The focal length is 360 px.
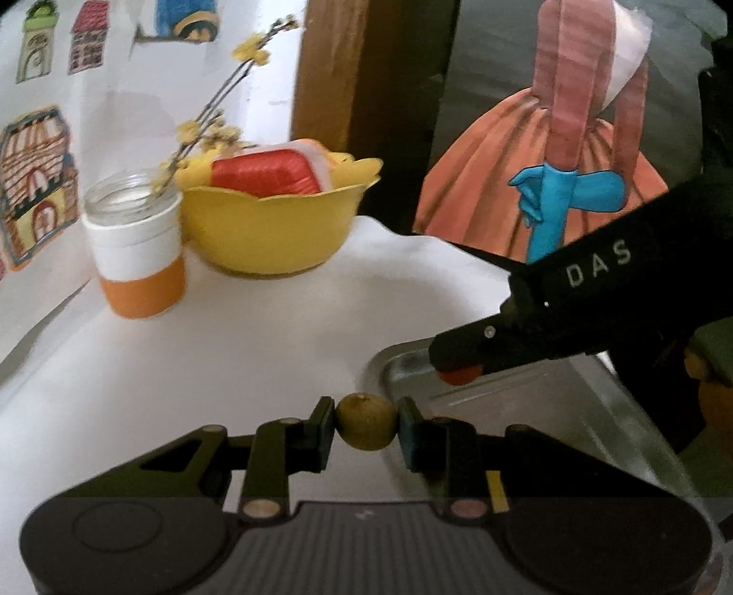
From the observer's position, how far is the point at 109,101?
0.645ft

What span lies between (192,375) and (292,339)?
81mm

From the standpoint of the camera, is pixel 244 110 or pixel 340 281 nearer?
pixel 340 281

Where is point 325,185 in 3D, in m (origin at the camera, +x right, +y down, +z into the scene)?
(-0.034, -0.095, 0.289)

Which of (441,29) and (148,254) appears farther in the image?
(441,29)

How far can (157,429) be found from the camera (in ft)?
0.577

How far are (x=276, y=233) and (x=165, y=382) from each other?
0.465 ft

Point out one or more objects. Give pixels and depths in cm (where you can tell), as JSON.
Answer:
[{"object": "glass jar", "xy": [136, 250]}, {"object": "yellow bowl", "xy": [272, 228], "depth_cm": 26.8}, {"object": "red fruit", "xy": [459, 374], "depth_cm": 16.6}, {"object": "metal tray", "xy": [529, 395], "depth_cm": 24.0}, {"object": "small olive-green round fruit", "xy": [366, 427], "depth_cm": 13.4}]

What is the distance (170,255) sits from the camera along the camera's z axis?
24.4cm

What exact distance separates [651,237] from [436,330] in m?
0.228

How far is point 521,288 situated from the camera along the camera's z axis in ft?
0.418

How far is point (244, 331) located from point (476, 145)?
526 millimetres

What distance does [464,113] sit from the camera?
549 mm

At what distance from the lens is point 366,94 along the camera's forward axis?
1.423ft

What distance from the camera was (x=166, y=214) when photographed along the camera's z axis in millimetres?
219

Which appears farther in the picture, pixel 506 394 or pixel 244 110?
pixel 244 110

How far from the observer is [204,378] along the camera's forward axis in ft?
0.709

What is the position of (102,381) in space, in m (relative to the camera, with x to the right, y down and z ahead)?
(-0.184, 0.055, 0.191)
